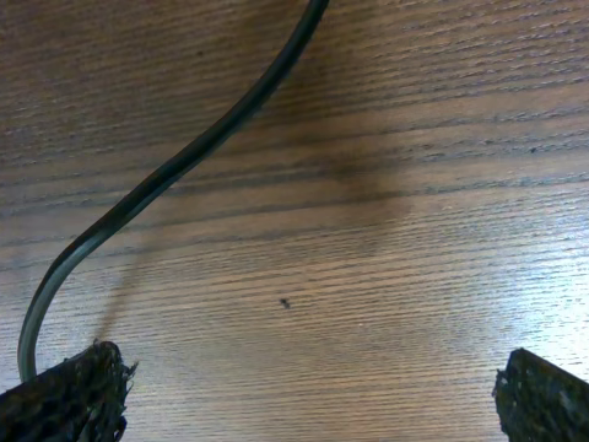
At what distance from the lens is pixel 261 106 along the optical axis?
0.13 m

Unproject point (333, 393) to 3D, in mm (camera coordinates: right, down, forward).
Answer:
(16, 69, 158)

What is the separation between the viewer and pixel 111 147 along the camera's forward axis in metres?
0.14

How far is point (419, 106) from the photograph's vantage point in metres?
0.12

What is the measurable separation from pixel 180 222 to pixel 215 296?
0.100 feet

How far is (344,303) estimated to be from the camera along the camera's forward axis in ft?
0.47

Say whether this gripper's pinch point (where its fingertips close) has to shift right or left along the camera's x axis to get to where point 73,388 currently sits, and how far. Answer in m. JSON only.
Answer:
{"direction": "left", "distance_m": 0.048}

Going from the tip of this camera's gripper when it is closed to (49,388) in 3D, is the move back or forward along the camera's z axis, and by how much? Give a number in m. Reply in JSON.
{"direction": "back", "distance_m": 0.022}

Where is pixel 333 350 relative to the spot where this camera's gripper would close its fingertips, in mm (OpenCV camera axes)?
(10, 15, 56)

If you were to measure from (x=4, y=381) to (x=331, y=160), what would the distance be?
177mm

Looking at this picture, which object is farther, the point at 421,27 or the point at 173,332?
the point at 173,332

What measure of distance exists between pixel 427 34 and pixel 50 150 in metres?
0.13

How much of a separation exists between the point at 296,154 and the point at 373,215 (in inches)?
1.28

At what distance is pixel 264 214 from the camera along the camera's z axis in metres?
0.14

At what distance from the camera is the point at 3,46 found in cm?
13.3

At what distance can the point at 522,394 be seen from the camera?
84 mm

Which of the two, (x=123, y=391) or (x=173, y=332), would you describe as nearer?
(x=123, y=391)

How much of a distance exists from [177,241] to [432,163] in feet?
0.30

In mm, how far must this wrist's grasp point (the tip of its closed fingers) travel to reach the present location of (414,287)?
57

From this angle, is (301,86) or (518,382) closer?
(518,382)

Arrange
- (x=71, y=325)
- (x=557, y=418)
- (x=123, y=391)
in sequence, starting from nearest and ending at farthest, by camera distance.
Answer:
(x=557, y=418) → (x=123, y=391) → (x=71, y=325)

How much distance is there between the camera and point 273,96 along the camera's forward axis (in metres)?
0.12

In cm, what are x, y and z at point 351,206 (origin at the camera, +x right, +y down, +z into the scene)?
(1.9, -0.5, 13.2)

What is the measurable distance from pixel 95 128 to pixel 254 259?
2.75 inches

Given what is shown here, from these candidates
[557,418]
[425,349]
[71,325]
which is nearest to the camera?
[557,418]

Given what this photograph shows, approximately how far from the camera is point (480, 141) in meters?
0.12

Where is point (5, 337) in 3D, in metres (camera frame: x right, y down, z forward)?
(-0.123, 0.049, 0.175)
